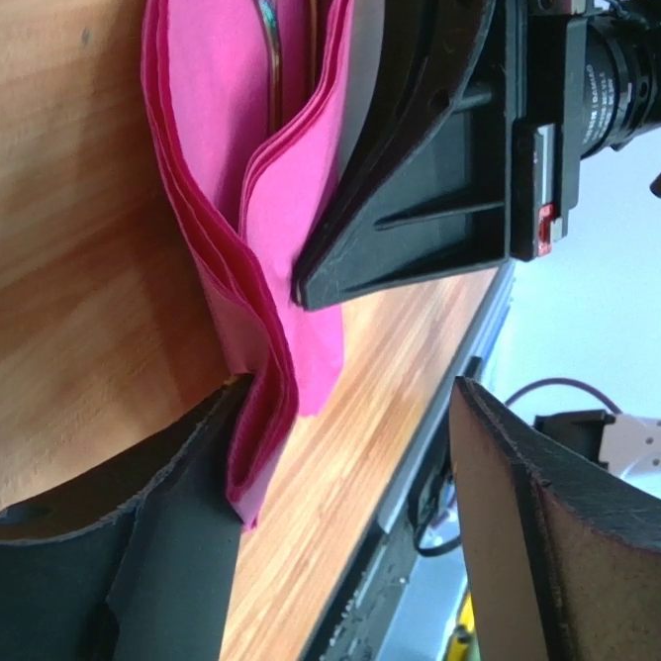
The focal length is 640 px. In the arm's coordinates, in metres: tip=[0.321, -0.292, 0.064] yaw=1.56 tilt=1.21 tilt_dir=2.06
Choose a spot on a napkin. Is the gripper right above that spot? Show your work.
Napkin: pixel (247, 177)
Spot straight below the gripper: (154, 346)
Offset right in the picture ≈ 0.032 m
Offset up in the picture ≈ 0.040 m
Picture right, in the arm's axes = (cos(yaw), sin(yaw)) = (cos(1.56), sin(1.56)) = (0.011, 1.000)
Picture up, in the arm's axes = (-sin(yaw), cos(yaw)) = (-1.000, 0.011)
Move = offset right × picture right + offset up × picture up = 0.032 × (0.011, 1.000) + 0.040 × (-1.000, 0.011) = (-0.040, 0.032) m
New position = tip + move = (0.321, -0.292) + (-0.040, 0.032) = (0.281, -0.260) m
Length of the move = √((-0.040)² + 0.032²) = 0.051 m
Lined up (within 0.02 m)? 0.051 ≥ 0.02, so no
